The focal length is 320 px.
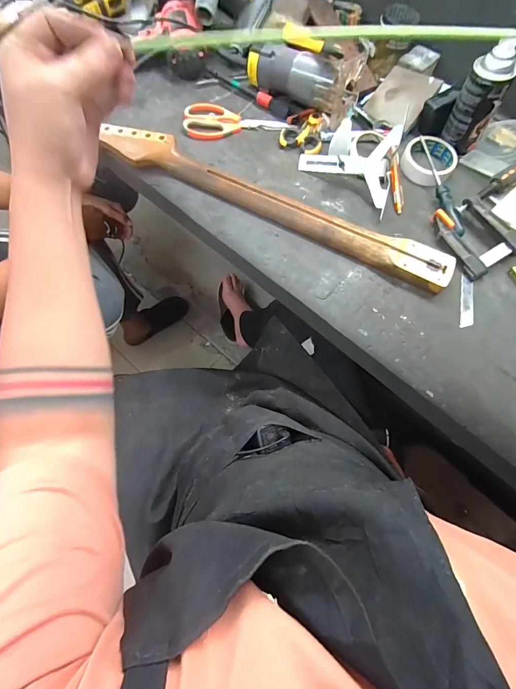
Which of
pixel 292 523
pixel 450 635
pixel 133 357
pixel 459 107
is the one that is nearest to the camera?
pixel 450 635

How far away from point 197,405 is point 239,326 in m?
0.527

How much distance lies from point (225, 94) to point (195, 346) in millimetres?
802

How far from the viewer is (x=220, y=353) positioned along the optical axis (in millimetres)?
1244

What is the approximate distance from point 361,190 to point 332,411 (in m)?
0.383

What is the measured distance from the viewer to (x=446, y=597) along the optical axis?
0.186 m

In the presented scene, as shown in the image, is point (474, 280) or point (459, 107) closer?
point (474, 280)

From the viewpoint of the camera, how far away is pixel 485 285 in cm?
49.7

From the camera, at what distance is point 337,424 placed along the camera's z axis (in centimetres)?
51.5

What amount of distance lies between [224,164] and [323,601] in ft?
1.992

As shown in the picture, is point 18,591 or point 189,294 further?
point 189,294

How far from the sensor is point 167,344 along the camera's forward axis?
1.233m

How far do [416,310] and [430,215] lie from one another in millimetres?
186

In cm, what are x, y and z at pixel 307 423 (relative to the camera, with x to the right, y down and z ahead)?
(8.3, 13.2, 53.4)

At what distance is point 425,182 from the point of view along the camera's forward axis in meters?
0.554

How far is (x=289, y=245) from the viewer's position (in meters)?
0.507

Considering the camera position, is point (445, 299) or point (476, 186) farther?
point (476, 186)

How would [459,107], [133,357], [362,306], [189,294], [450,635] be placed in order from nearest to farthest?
[450,635] < [362,306] < [459,107] < [133,357] < [189,294]

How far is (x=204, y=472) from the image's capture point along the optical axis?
448mm

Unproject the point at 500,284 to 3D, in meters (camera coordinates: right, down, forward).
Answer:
(0.373, -0.092, 0.496)

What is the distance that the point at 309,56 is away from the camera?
55.7 cm

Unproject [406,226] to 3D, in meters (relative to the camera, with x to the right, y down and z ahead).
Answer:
(0.243, -0.192, 0.531)

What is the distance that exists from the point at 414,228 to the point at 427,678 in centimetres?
54.1
